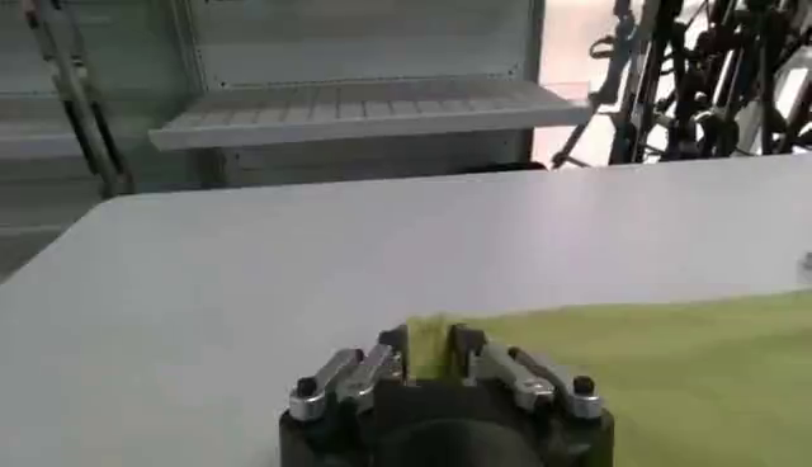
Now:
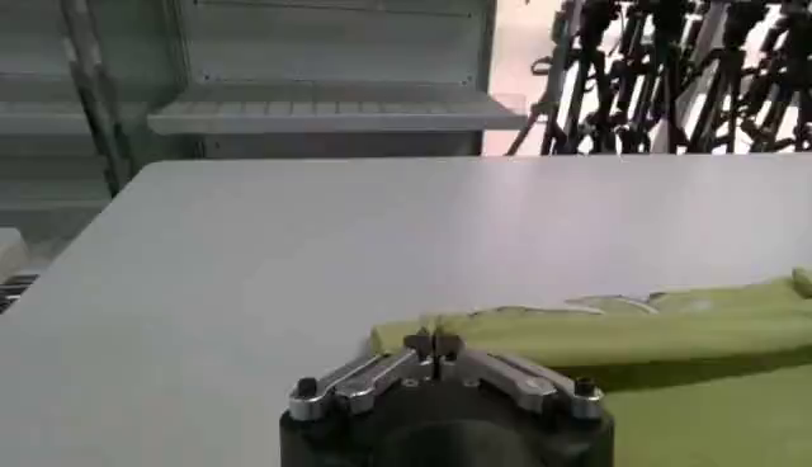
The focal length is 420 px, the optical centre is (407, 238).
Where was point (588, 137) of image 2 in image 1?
[663, 128]
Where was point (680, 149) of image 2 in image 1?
[777, 137]
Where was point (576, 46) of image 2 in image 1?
[645, 20]
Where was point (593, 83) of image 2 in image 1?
[670, 63]
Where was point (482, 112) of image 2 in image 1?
[533, 105]
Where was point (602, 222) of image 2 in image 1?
[772, 283]
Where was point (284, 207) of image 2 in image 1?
[265, 269]
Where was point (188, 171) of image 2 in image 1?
[151, 211]
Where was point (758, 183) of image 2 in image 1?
out of view
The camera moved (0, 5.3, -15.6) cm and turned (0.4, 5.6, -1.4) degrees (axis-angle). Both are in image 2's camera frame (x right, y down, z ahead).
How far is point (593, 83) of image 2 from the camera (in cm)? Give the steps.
Same point in image 1: (670, 63)
Lens distortion: small
Without the rotation = (670, 63) rotated by (-0.4, -5.6, 1.4) degrees = (619, 81)
Shift in x = 619 − 593 = 26 px
Pixels from centre = 619 − 407 = 212 px
Depth = (focal length × move right − pixels from centre × move ahead) / shift = (420 × 0 − 212 × (-15.6)) / 26 = (0 − (-3307.2)) / 26 = 3307.2 / 26 = 127.2 cm
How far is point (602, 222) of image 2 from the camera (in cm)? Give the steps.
Same point in image 1: (772, 283)
Lens distortion: small
Without the rotation = (772, 283) rotated by (-0.4, -5.6, 1.4) degrees = (705, 290)
Shift in x = 705 − 602 = 103 px
Pixels from centre = 705 − 407 = 298 px
Depth = (focal length × move right − pixels from centre × move ahead) / shift = (420 × 0 − 298 × (-15.6)) / 103 = (0 − (-4648.8)) / 103 = 4648.8 / 103 = 45.1 cm
